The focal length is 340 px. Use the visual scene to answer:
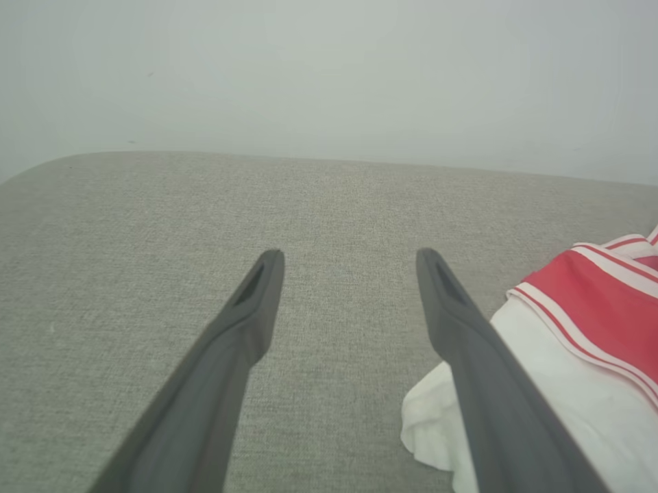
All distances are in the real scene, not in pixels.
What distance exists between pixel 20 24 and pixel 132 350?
0.561 meters

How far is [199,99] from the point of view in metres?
0.520

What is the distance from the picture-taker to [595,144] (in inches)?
20.16

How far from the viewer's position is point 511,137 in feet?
1.698

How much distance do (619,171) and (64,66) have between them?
91.7 centimetres

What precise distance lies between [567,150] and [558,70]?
0.140 meters

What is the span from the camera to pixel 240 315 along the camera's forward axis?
8.0cm

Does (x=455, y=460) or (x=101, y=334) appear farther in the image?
(x=101, y=334)

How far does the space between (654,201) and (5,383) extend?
1.845ft

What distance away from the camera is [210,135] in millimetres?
556

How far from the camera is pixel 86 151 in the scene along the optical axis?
59.2 cm

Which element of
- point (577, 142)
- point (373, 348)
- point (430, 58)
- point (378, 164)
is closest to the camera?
point (373, 348)

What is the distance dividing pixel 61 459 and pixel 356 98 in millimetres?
496

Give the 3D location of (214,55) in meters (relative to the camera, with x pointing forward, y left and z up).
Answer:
(0.477, 0.161, 0.271)

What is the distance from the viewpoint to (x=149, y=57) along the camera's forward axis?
1.597ft

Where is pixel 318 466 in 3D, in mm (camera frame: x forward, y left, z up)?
(149, 5, -96)

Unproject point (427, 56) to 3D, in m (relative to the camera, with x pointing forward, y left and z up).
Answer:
(0.454, -0.138, 0.270)

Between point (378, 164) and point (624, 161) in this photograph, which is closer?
point (378, 164)

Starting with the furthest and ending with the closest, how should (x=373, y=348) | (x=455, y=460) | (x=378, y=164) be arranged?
(x=378, y=164)
(x=373, y=348)
(x=455, y=460)

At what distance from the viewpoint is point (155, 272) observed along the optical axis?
0.776 feet

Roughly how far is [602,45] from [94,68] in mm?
735

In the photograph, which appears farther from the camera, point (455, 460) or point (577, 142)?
point (577, 142)

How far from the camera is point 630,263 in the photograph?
0.215 metres
